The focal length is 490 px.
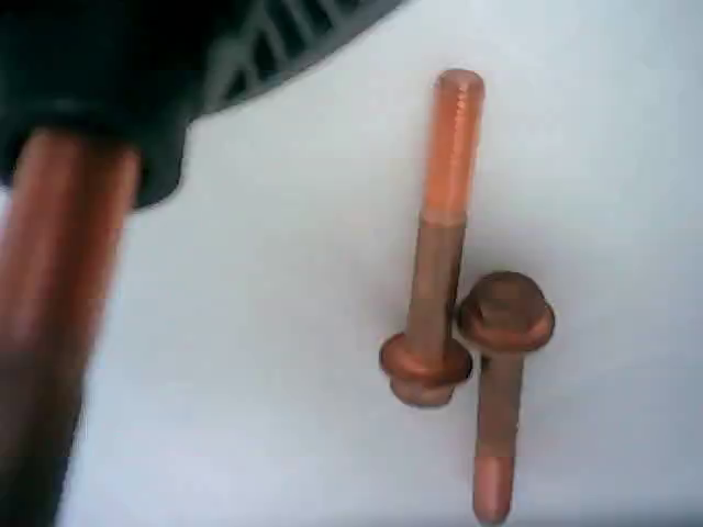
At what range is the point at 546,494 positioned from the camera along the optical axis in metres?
0.185

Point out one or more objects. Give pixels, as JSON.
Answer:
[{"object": "black sleeve", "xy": [93, 99]}, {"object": "copper shaft", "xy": [55, 331]}]
